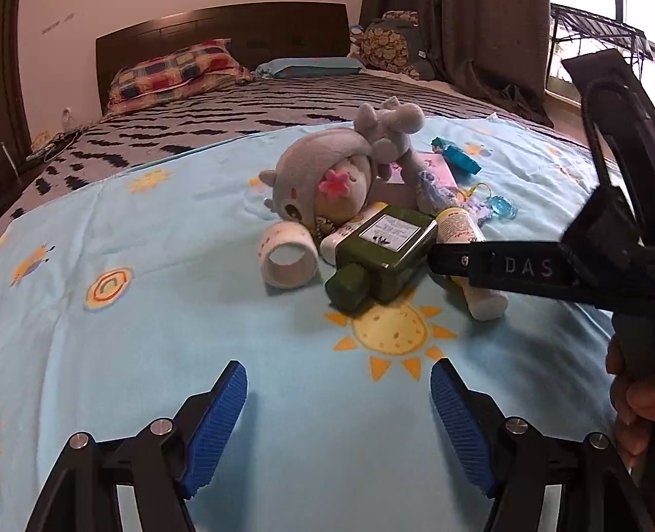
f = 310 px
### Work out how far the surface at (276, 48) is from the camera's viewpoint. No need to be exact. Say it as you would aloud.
fifty-six inches

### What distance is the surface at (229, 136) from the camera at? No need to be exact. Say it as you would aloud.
eighteen inches

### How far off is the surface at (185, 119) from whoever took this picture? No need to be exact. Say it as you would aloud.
twenty-eight inches

